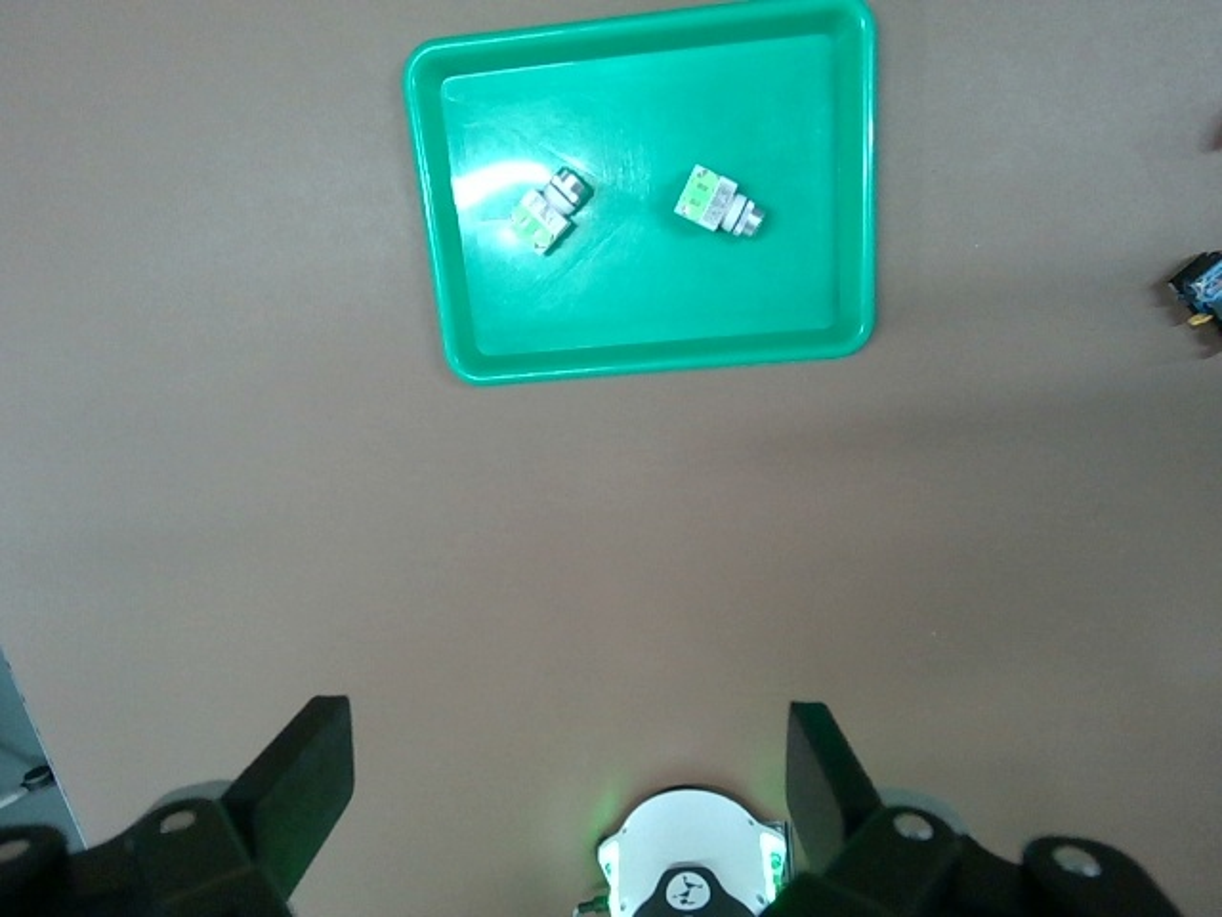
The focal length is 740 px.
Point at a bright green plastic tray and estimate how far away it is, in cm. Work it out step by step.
Pixel: (749, 90)
Opposite edges: (425, 206), (870, 173)
Size in the image = sqrt((870 - 425)^2 + (206 - 173)^2) = 446 px
Real size ≈ 33.4 cm
Depth = focal length * real size / size in the image = 740 * 33.4 / 446 = 55.4 cm
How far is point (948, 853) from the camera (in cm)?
10.0
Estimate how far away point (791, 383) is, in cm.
60.8
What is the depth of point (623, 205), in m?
0.575
